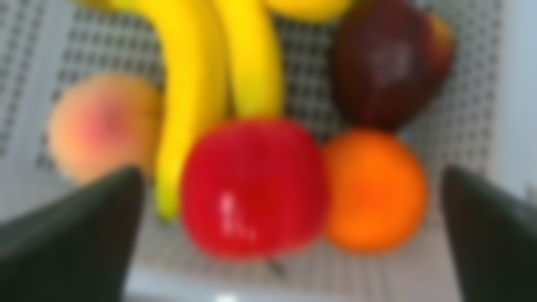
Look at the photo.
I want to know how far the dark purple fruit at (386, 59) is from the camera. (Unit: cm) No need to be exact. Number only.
29
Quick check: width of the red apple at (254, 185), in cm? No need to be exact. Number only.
7
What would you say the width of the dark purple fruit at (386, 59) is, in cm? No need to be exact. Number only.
7
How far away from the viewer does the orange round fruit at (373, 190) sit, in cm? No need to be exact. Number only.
28
